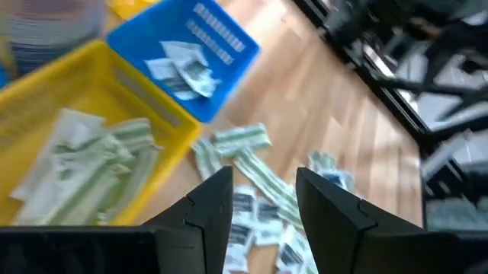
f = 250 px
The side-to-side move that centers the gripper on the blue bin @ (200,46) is 72mm to the left.
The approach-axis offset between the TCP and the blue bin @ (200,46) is 254mm.
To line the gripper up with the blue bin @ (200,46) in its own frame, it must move 60mm up.
